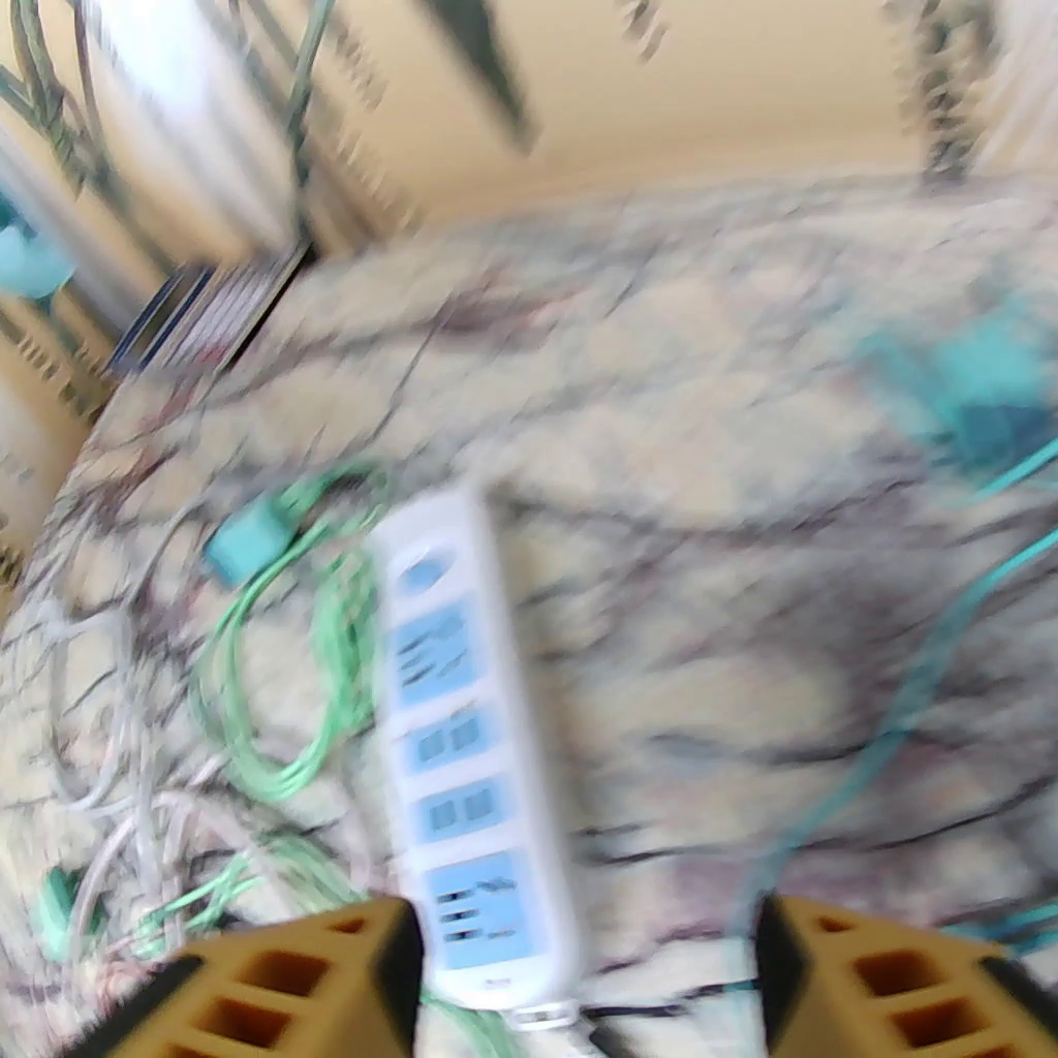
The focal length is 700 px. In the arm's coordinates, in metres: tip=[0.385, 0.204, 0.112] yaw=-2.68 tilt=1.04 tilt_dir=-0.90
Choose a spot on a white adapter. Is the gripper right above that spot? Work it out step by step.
White adapter: at (475, 799)
Going straight down, the gripper lands at: (735, 883)
Gap right in the image ≈ -0.073 m
Gap up in the image ≈ 0.028 m
Image right, in the arm's axes = (cos(yaw), sin(yaw)) = (cos(-2.68), sin(-2.68)) = (-0.895, -0.445)
Image up, in the arm's axes = (-sin(yaw), cos(yaw)) = (0.445, -0.895)
Move = gap right × image right + gap up × image up = -0.073 × (-0.895, -0.445) + 0.028 × (0.445, -0.895) = (0.078, 0.007) m
Target = tip + move = (0.385, 0.204) + (0.078, 0.007) = (0.463, 0.211) m
Length of the move = √(0.078² + 0.007²) = 0.078 m
Lined up (within 0.02 m)? 0.078 ≥ 0.02, so no
